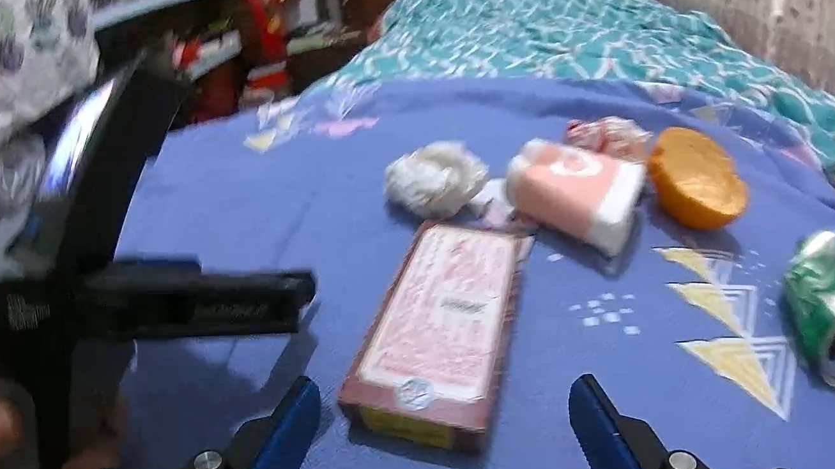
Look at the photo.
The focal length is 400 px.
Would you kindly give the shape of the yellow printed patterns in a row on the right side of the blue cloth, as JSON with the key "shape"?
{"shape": "triangle"}
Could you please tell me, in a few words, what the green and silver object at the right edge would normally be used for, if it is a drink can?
Holding a drink
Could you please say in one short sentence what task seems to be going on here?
A gripper seems to be reaching towards small items on a cloth, perhaps to pick them up.
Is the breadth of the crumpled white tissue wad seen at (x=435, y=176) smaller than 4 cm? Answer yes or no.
No
